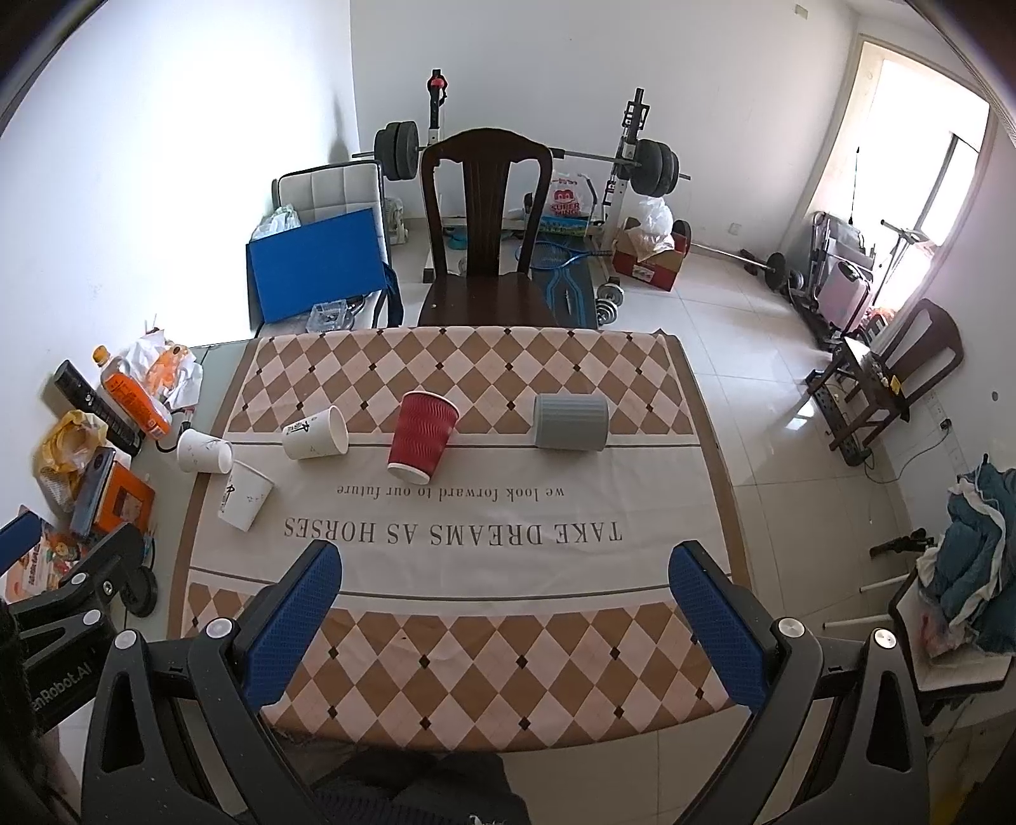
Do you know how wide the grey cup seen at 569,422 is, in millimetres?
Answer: 106 mm
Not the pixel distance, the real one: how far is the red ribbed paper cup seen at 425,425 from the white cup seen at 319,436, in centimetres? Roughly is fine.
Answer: 16 cm
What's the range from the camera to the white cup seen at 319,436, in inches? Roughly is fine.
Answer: 21 in
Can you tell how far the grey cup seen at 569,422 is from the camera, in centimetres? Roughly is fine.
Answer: 54 cm
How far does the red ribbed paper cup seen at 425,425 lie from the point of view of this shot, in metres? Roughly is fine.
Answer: 0.53 m
